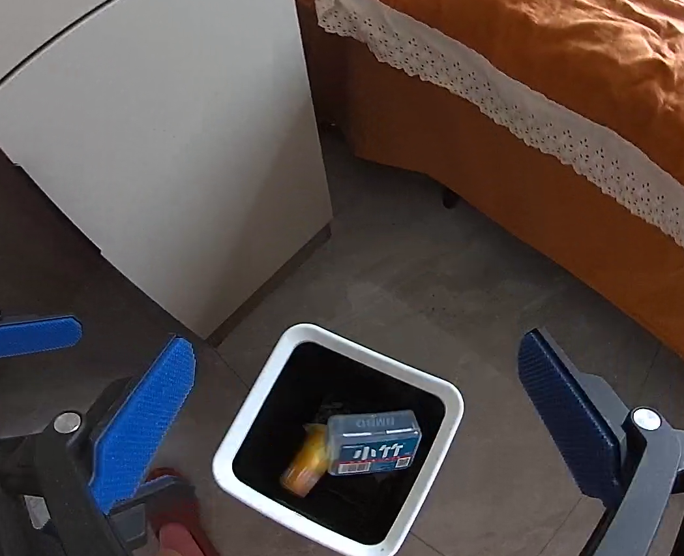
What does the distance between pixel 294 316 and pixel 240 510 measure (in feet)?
1.24

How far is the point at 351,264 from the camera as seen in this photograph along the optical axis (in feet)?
2.57

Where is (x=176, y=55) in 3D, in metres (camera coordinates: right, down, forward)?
(-0.153, -0.196, 0.299)

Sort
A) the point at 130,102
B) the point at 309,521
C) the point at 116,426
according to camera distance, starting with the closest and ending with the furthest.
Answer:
the point at 116,426 < the point at 130,102 < the point at 309,521

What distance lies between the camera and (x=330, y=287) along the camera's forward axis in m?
0.77

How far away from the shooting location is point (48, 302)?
2.300 feet

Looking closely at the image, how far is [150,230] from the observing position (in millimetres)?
414

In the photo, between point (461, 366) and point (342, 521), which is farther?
point (461, 366)

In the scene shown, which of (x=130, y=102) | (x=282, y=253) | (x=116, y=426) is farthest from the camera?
(x=282, y=253)

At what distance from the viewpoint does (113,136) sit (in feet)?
1.00

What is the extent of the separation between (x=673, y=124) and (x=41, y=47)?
0.59 metres

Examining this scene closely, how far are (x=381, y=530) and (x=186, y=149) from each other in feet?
1.45

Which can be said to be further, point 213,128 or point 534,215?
point 534,215

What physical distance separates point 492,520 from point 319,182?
0.64 metres

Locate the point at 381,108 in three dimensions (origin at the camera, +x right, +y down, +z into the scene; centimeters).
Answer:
(6.5, -27.6, 61.3)

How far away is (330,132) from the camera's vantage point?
0.94 m

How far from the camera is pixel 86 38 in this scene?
22.4 centimetres

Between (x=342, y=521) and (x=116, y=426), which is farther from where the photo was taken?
(x=342, y=521)

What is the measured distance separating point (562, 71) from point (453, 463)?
0.60 m

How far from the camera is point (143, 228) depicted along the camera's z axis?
1.324 feet

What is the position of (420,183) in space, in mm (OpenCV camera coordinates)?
(173, -205, 850)

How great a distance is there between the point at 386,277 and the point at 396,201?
178 millimetres

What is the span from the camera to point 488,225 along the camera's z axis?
0.79 meters
